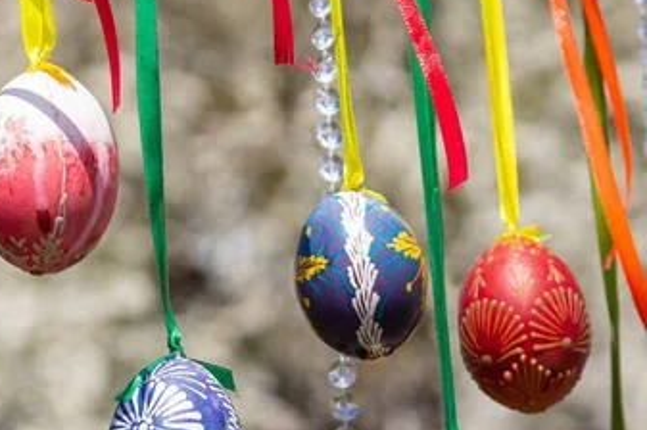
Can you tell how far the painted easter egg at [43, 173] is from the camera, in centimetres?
Looks like 67.5 cm.
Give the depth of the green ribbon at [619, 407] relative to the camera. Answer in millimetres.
The camera is 822 mm from the green ribbon at [619, 407].
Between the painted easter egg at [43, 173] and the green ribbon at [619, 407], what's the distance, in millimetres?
I'd say 242 mm.
